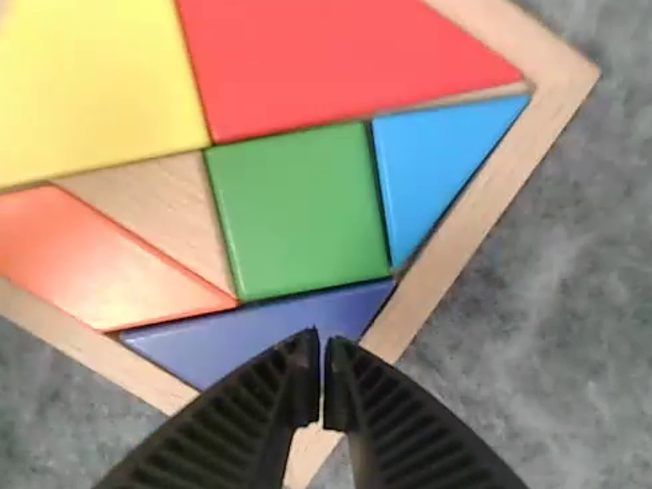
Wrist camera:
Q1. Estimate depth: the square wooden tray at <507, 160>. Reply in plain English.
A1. The depth is 13.5 centimetres.

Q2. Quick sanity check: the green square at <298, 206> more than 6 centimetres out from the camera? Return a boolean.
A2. true

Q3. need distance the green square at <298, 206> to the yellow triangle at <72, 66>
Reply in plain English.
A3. Around 5.7 centimetres.

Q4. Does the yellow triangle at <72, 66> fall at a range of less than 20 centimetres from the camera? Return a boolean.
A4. true

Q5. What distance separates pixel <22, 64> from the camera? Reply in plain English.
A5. Looks like 13.6 centimetres.

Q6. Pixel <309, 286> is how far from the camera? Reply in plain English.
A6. Roughly 14.5 centimetres from the viewpoint.

